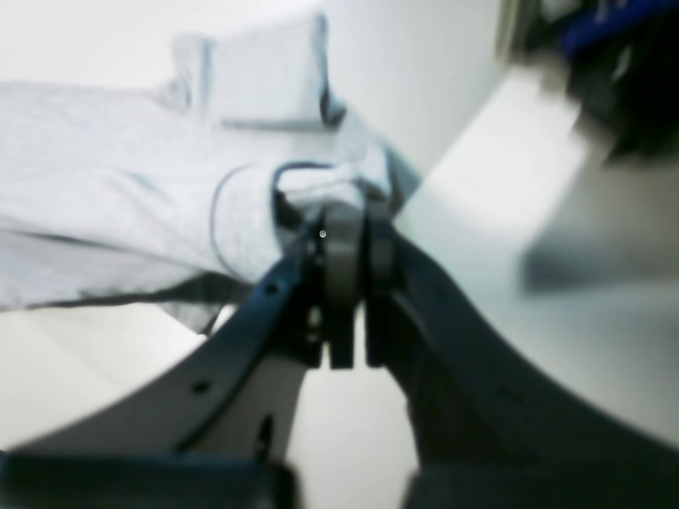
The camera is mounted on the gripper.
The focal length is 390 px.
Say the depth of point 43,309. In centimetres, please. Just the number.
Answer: 36.9
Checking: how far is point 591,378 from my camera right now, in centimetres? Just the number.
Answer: 26.6
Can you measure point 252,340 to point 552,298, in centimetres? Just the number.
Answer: 27.5
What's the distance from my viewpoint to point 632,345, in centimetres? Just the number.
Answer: 26.3
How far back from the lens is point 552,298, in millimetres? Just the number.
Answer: 283
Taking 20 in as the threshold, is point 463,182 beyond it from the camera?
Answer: no
